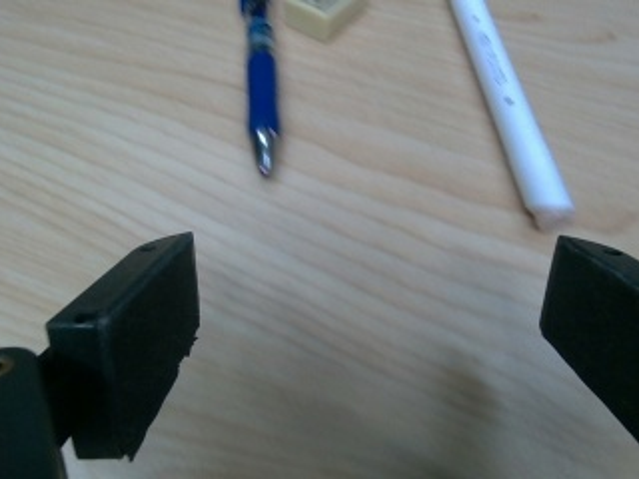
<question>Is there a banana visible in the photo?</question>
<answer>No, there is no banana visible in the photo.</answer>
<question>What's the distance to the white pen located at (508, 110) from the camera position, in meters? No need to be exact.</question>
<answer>About 0.15 meters.</answer>
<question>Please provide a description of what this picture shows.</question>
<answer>The picture shows a light wood-grain surface with a blue pen, a white pen-like object and part of a small beige block on it, viewed between two black gripper fingers.</answer>
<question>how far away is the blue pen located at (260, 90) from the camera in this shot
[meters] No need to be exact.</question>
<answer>About 0.16 meters.</answer>
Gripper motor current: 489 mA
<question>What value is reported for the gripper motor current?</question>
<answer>489 mA.</answer>
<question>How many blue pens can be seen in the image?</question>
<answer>One blue pen.</answer>
